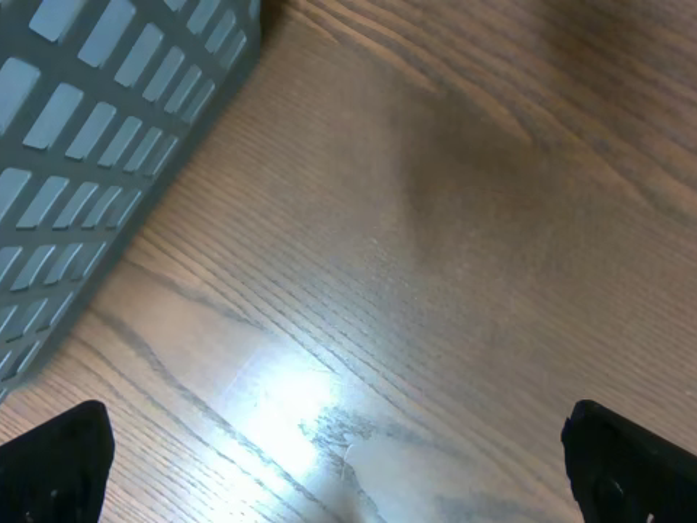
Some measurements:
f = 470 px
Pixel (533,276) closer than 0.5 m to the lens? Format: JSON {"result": true}
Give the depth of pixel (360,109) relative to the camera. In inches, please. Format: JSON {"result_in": 11.6}
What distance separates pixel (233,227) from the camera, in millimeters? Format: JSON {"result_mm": 304}
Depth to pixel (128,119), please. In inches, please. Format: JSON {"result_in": 8.2}
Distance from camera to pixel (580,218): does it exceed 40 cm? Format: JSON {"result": false}
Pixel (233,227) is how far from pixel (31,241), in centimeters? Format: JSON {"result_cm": 12.3}
